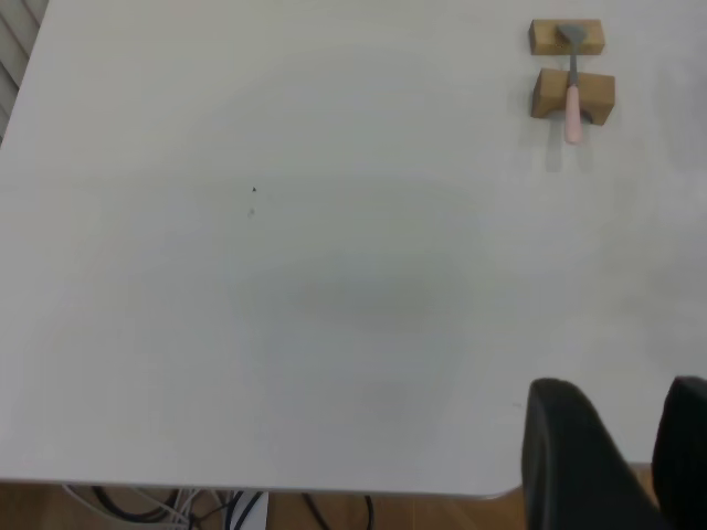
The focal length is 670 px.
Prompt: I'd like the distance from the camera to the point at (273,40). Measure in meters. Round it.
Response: approx. 0.63 m

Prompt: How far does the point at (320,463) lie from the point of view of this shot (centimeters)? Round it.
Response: approx. 45 cm

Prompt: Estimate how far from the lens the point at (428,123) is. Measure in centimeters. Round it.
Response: approx. 58 cm

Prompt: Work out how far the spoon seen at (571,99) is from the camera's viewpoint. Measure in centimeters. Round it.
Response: approx. 55 cm

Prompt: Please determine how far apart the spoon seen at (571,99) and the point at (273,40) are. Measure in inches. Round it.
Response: approx. 11 in

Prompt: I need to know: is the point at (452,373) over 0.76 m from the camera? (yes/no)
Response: no

